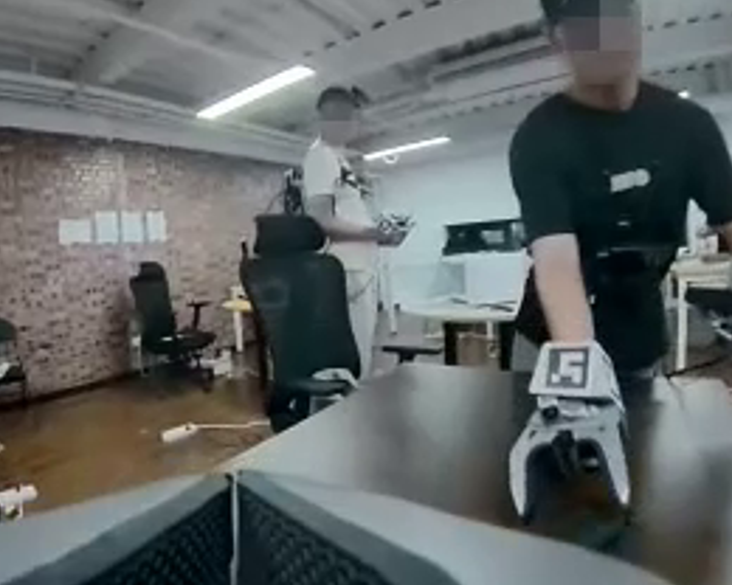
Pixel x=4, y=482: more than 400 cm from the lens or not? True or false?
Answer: false
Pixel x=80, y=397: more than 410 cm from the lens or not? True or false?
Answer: false
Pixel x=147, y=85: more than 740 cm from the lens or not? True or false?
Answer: false
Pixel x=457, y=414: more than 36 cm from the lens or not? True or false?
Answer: true
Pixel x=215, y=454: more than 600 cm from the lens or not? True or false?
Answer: false
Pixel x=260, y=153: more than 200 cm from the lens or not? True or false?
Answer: true
